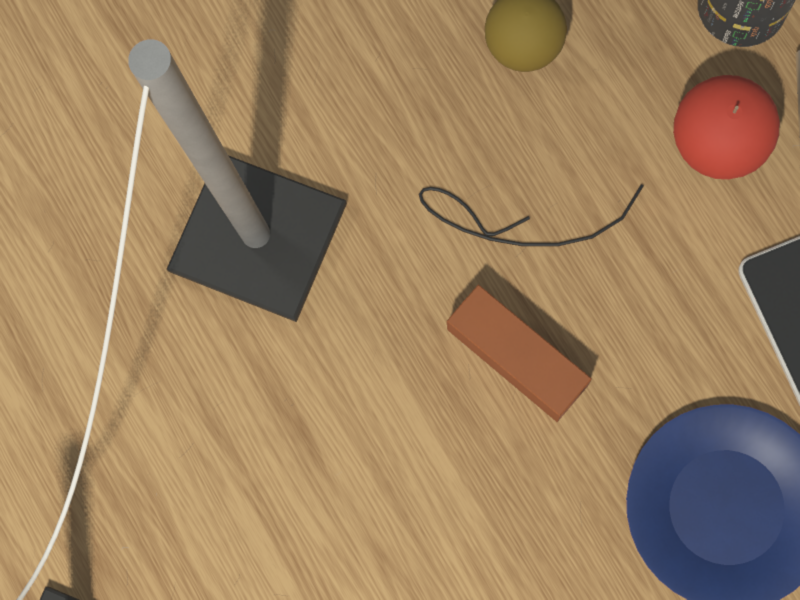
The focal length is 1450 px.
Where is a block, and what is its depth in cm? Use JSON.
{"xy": [518, 353], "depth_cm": 111.7}
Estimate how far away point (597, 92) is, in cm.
119.9
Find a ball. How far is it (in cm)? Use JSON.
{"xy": [525, 33], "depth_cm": 114.5}
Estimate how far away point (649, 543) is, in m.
1.110
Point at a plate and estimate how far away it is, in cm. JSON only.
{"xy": [719, 505], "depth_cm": 112.2}
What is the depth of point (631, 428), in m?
1.142
